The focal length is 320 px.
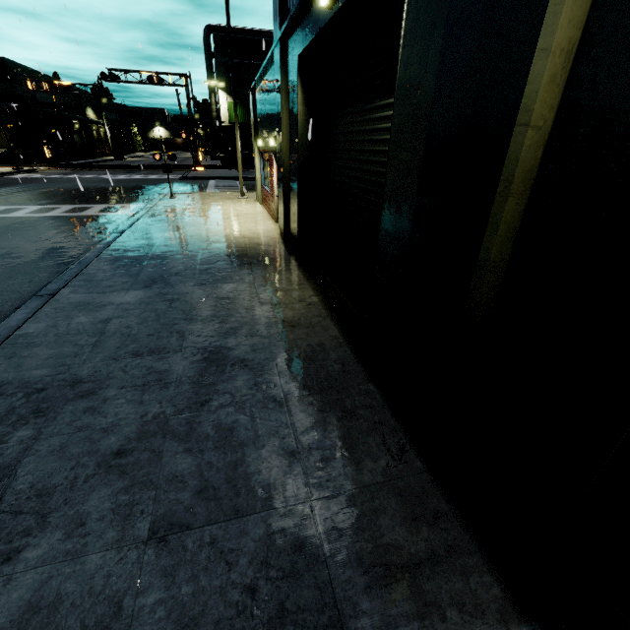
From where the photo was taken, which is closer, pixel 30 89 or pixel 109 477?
pixel 109 477

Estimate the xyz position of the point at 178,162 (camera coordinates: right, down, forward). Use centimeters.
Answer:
(-2403, -2681, 5553)

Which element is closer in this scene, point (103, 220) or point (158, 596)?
point (158, 596)

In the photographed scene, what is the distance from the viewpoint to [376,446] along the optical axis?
313cm

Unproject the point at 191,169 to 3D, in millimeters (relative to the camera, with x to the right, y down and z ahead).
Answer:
(-14437, -16968, 36812)

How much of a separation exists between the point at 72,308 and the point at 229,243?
187 inches

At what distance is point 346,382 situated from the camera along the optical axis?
13.0 ft

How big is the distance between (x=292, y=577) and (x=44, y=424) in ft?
9.68

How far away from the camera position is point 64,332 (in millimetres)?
4863

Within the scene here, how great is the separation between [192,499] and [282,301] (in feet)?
12.6

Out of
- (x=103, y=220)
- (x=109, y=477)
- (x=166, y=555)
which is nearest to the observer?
(x=166, y=555)

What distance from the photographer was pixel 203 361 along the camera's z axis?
4285 millimetres

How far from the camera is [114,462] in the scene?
291 centimetres

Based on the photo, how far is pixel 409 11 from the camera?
9.78ft

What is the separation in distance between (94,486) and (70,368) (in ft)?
6.71

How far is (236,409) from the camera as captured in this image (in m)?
3.52

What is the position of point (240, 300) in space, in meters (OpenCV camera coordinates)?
(-1.42, -0.27, 6.00)

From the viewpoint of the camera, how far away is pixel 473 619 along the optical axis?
6.52 feet

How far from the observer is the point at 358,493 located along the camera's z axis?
2695mm

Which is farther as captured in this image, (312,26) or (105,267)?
(105,267)

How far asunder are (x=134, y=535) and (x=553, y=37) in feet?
13.4

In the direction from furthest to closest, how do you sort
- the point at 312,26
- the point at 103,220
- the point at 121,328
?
the point at 103,220 > the point at 312,26 > the point at 121,328

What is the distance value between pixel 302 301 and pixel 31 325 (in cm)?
443
